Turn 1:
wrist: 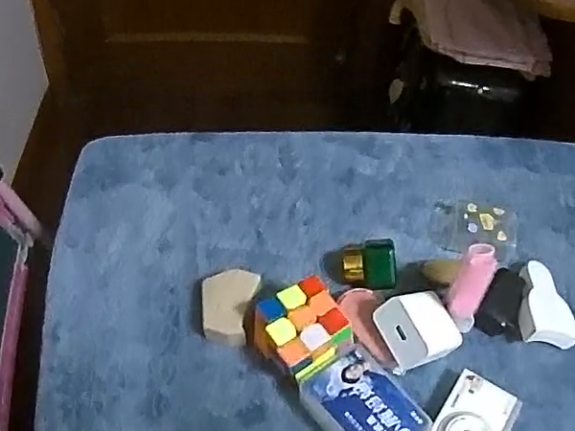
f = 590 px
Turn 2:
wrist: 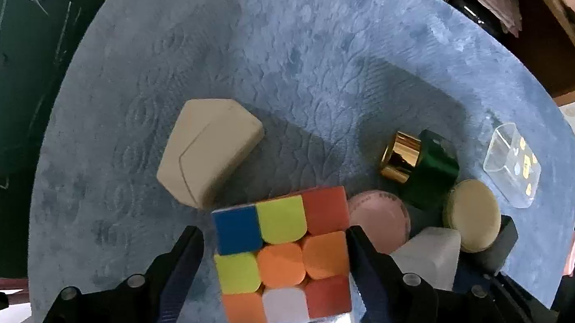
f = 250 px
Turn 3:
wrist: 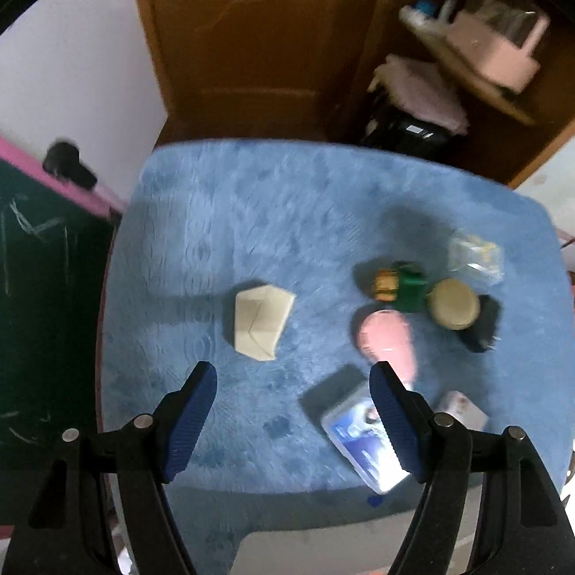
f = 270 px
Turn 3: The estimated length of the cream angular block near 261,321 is 6 centimeters.
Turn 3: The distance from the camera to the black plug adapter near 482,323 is 22 centimeters.
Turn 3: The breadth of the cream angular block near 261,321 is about 4 centimeters.
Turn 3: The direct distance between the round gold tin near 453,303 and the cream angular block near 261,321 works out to 18 centimeters.
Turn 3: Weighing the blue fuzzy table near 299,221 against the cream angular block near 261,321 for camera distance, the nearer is the cream angular block.
